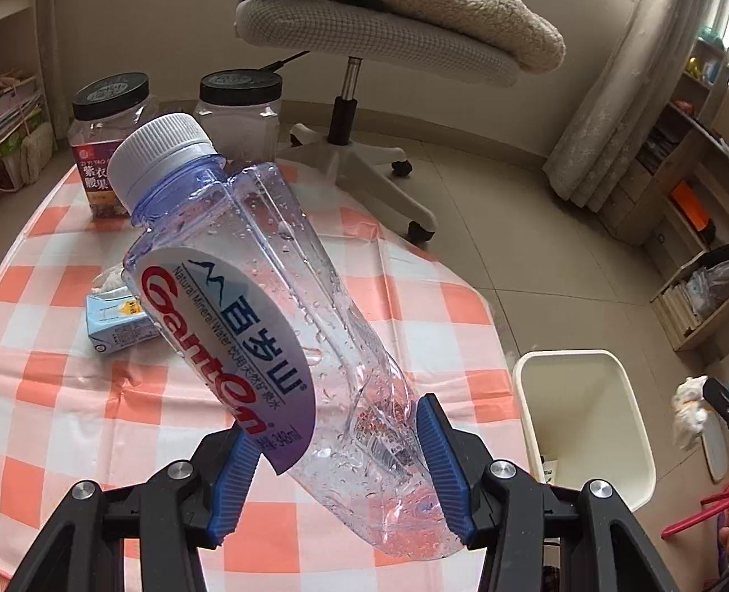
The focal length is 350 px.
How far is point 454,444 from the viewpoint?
0.090 metres

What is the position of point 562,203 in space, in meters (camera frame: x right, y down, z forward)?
(0.858, -0.408, 1.290)

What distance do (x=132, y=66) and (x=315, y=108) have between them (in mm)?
709

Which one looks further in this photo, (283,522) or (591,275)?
(591,275)

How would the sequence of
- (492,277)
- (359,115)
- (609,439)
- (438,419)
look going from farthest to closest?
(359,115)
(492,277)
(609,439)
(438,419)

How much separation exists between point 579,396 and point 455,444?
0.474m

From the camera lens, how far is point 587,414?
0.432 metres

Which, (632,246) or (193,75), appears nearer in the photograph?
(193,75)

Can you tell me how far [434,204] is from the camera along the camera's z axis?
0.987 m

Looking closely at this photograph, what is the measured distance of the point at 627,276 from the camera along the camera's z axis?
1111 mm

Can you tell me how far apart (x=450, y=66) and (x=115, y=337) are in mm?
544

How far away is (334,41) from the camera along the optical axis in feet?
1.151

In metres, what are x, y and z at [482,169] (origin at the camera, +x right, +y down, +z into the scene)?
(0.468, -0.502, 1.253)

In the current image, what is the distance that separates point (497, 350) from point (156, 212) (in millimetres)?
356

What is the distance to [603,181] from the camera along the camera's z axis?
1.148m

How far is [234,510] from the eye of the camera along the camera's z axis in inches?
2.81

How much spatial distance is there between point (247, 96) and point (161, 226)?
308 millimetres

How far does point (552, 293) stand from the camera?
883 millimetres

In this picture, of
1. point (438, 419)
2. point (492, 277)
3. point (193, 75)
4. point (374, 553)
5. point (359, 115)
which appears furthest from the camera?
point (359, 115)

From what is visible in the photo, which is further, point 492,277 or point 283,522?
point 492,277

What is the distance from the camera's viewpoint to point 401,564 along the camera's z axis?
0.666 ft

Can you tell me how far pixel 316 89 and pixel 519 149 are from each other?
883mm

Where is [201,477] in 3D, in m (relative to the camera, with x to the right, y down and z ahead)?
(-0.040, 0.045, 0.071)
